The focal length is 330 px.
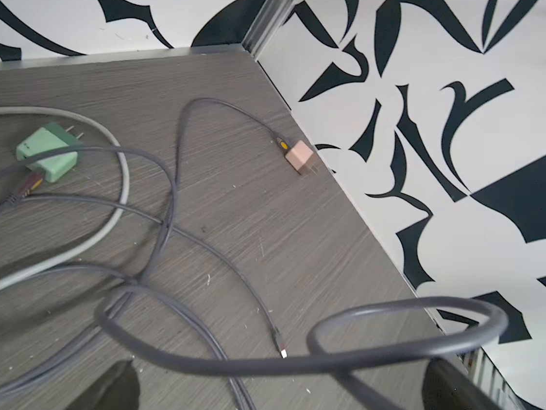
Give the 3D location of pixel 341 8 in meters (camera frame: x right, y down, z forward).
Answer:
(0.123, -0.333, 0.578)

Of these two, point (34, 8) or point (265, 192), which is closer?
point (34, 8)

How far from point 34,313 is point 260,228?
0.274 m

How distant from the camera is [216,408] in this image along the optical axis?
338mm

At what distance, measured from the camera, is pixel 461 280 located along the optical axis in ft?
2.062

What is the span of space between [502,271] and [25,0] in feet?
2.564

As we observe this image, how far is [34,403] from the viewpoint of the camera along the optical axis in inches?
10.28

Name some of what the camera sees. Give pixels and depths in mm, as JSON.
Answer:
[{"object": "green charger", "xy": [60, 169], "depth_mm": 335}, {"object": "pink charger", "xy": [299, 155], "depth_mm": 569}]

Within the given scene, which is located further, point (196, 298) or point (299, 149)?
point (299, 149)

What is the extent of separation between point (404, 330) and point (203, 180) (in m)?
0.407

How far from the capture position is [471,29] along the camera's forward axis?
479mm

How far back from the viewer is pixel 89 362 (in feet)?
0.961

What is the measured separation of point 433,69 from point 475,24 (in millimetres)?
78

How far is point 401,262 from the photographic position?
0.691 m

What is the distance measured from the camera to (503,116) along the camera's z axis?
0.495 m

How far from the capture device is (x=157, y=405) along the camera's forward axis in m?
0.309

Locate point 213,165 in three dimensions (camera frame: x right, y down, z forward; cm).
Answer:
(-8.8, -5.5, 47.9)

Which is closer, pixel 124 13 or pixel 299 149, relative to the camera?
pixel 124 13
